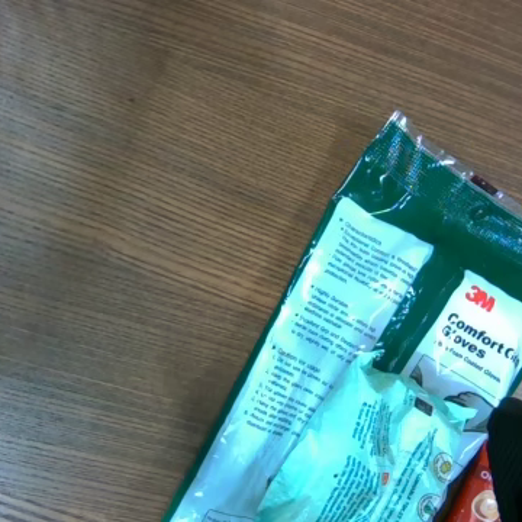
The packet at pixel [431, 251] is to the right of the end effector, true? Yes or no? Yes
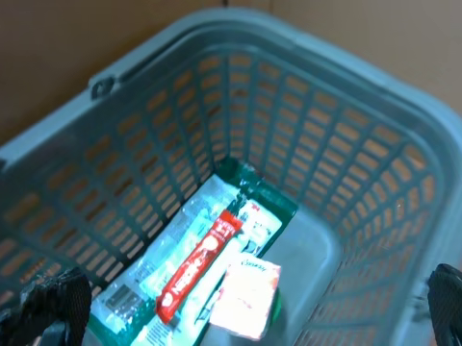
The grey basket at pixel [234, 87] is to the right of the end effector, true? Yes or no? No
